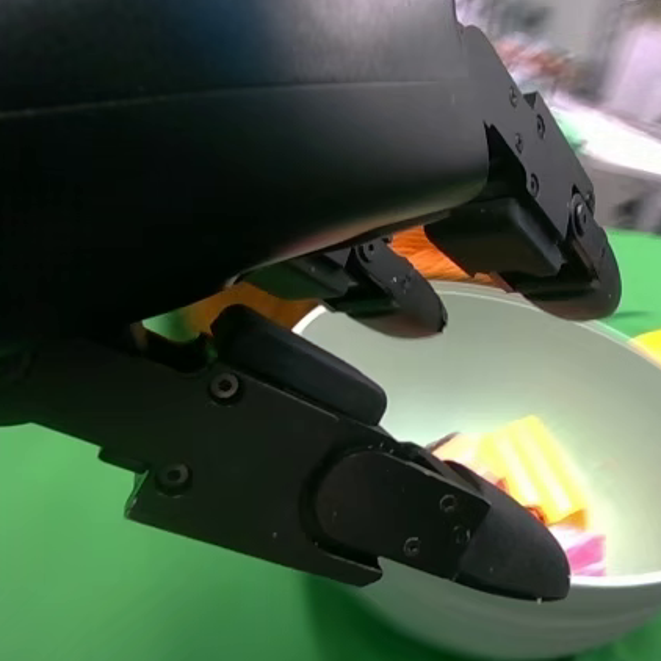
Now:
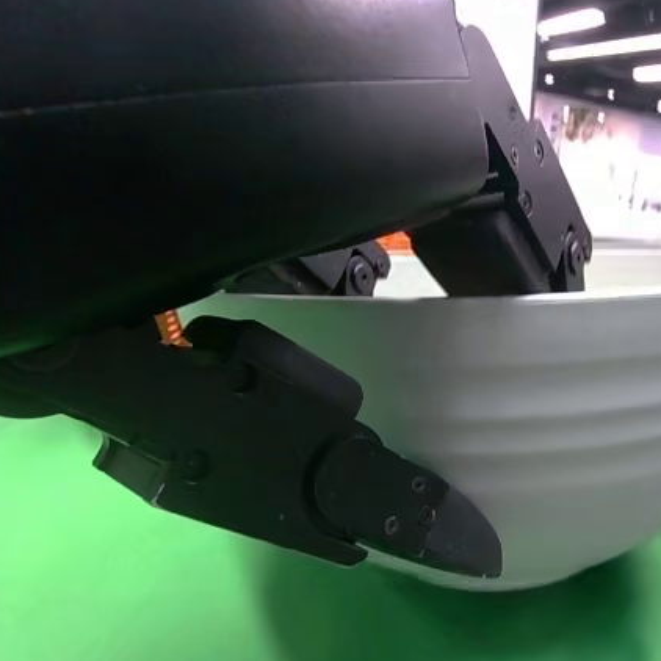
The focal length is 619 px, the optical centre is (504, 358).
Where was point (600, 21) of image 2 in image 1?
out of view
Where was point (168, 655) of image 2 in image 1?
[248, 585]
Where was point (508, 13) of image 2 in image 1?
out of view
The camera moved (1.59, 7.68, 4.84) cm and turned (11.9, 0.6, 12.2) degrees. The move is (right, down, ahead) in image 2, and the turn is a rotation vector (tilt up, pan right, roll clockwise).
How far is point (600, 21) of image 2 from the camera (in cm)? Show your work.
Match in image 1: out of view, so can't triangulate
Depth by eye ≈ 473.5 cm
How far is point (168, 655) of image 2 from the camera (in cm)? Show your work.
Match in image 1: (248, 585)
Lens distortion: small
Corrected for the turn = (248, 585) rotated by (-11.9, -0.6, -12.2) degrees = (285, 805)
Parallax in y = 805 − 655 = 150 px
Pixels from centre = 805 − 358 = 447 px
Depth = (focal length × move down − pixels from centre × move ahead) ÷ parallax = (619 × 7.68 − 447 × 4.84) ÷ 150 = (4753.92 − 2163.48) ÷ 150 = 2590.44 ÷ 150 = 17.3 cm
